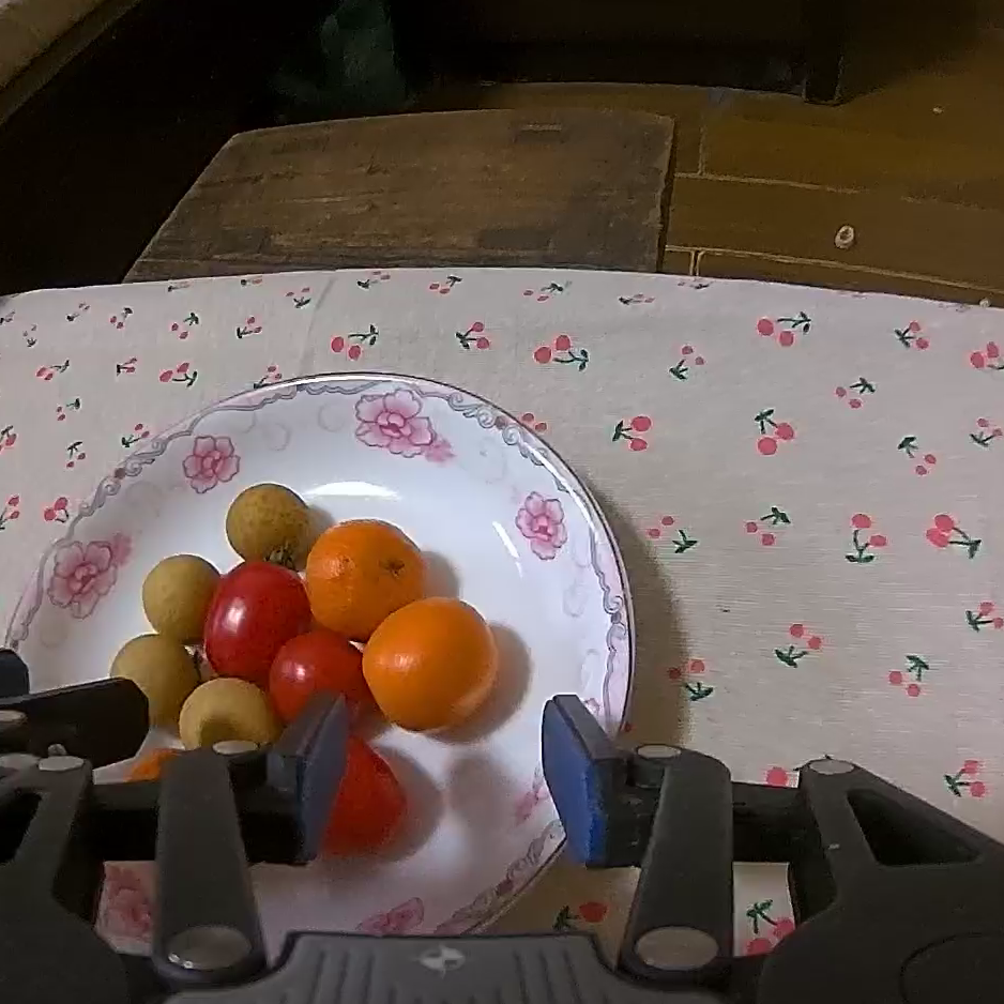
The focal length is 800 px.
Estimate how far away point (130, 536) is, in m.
0.259
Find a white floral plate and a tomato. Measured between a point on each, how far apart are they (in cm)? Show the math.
White floral plate: pixel (514, 533), depth ~ 23.5 cm
Tomato: pixel (258, 611), depth ~ 22.2 cm
Offset across the image ~ 7.7 cm
Depth offset = 23.5 - 22.2 = 1.3 cm
Total distance = sqrt(offset across the image**2 + depth offset**2) = sqrt(7.7**2 + 1.3**2) = 7.8 cm
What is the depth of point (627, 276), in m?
0.298
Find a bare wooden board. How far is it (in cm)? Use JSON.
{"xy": [526, 185], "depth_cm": 37.2}
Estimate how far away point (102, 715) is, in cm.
16.9
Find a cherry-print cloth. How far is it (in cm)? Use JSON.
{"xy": [917, 538], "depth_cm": 21.7}
